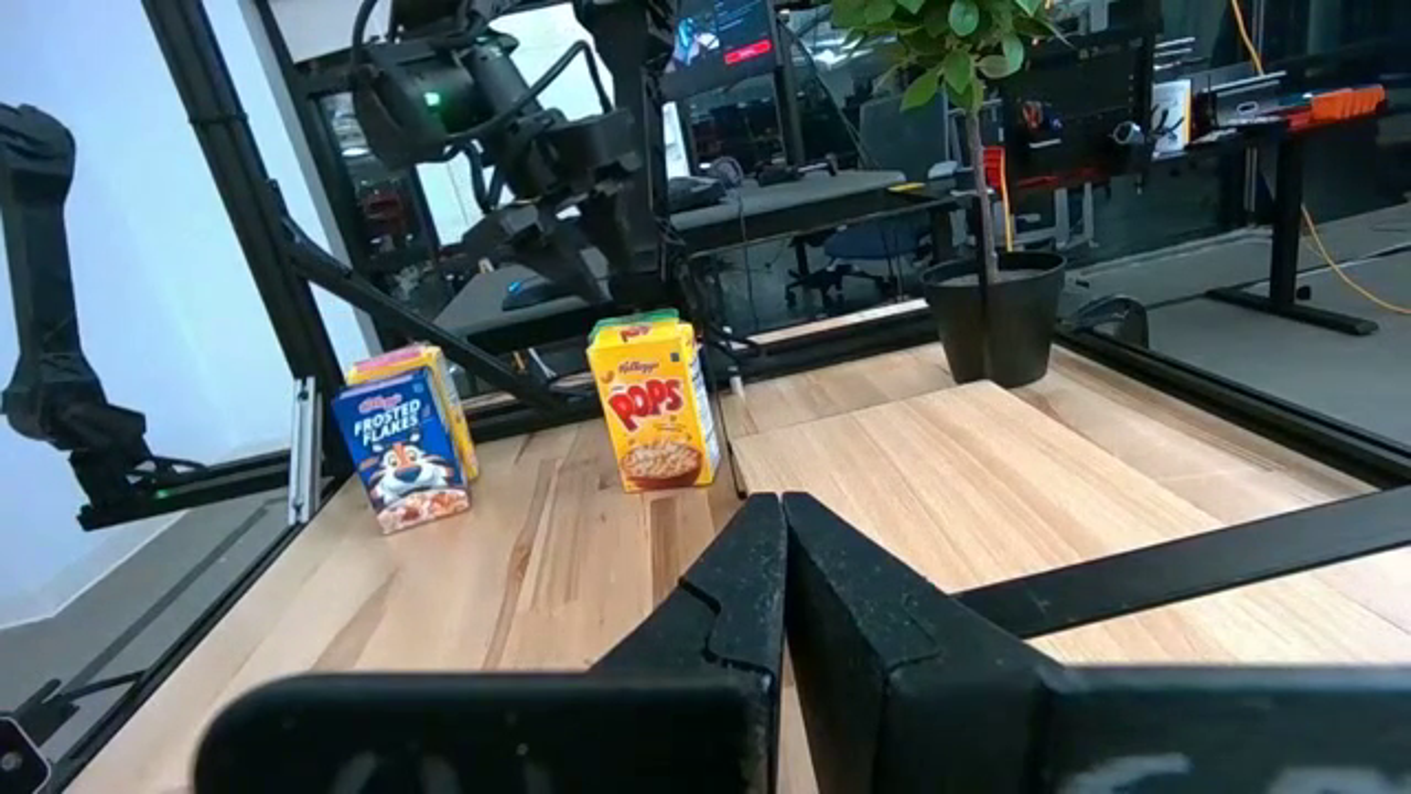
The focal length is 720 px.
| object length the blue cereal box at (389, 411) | 12.2 cm |
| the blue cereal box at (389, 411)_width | 7.6 cm |
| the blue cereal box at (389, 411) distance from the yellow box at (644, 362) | 21.4 cm |
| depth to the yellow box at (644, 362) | 52.8 cm |
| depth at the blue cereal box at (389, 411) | 56.7 cm |
